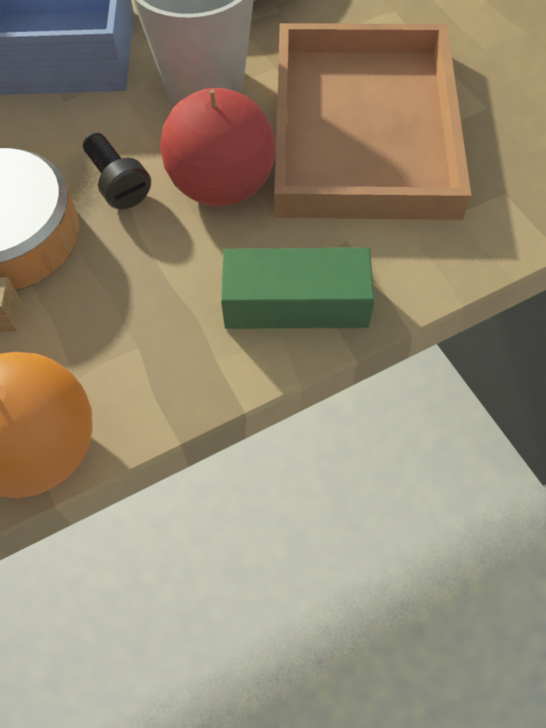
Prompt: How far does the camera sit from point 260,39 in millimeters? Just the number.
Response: 512

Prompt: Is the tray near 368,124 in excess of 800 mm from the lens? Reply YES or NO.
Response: NO

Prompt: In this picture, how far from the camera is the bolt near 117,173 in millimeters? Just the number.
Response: 412

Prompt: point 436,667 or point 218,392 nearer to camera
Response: point 218,392

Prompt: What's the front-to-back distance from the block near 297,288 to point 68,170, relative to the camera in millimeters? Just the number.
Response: 80

